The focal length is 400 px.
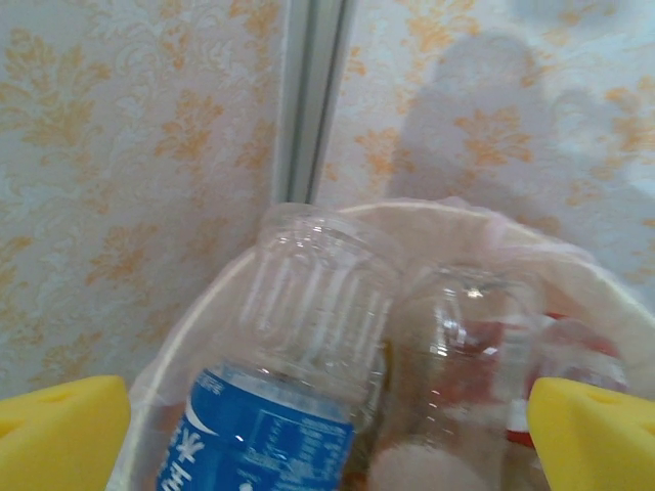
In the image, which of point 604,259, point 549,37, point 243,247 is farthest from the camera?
point 243,247

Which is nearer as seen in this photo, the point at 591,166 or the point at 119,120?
the point at 119,120

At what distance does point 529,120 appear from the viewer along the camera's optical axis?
26.7cm

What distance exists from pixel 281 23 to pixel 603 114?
0.699 ft

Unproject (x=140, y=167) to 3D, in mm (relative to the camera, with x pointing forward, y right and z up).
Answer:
(238, -108, 47)

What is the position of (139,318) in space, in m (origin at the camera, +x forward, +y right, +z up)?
(0.333, -0.152, -0.060)

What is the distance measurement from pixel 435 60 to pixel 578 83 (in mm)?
90

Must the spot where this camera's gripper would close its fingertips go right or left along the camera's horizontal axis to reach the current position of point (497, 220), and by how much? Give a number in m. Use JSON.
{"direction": "right", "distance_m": 0.099}

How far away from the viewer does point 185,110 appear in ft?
0.80

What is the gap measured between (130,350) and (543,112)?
368 millimetres

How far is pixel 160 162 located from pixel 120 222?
45mm

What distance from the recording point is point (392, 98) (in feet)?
1.03

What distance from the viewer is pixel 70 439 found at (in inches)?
2.92

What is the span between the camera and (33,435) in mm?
65

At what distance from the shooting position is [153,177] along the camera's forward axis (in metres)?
0.25

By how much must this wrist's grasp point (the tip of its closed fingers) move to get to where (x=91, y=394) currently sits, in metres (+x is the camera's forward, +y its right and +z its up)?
(-0.013, -0.048, 0.005)

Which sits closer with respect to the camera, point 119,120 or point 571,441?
point 571,441

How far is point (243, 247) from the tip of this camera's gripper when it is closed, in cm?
35.0

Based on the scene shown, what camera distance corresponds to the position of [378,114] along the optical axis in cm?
33.2

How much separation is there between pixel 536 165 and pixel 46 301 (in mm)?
330

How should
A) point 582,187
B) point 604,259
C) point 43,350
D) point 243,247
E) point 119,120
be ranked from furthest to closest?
point 243,247
point 604,259
point 582,187
point 43,350
point 119,120

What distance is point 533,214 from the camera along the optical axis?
0.31 metres

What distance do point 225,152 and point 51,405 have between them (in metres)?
0.26

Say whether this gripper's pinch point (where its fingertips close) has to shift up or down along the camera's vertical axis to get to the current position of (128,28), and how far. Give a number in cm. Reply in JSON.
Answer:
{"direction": "up", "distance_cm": 13.4}

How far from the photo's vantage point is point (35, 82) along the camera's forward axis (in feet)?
0.53

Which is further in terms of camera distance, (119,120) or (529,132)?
(529,132)

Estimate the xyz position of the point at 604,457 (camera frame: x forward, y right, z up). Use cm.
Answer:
(7.0, 5.0, -3.7)
